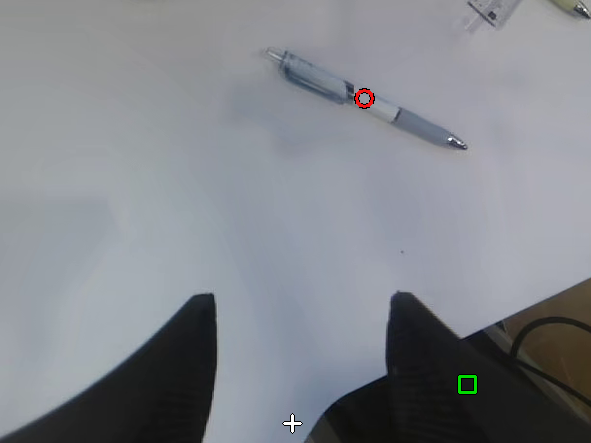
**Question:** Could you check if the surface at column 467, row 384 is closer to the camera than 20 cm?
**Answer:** yes

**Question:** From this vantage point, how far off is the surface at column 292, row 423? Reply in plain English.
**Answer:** The estimated depth of the surface at column 292, row 423 from the camera is 30.8 cm.

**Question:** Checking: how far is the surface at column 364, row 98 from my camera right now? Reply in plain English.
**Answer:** In camera coordinates, the surface at column 364, row 98 has a depth of 31.6 cm.

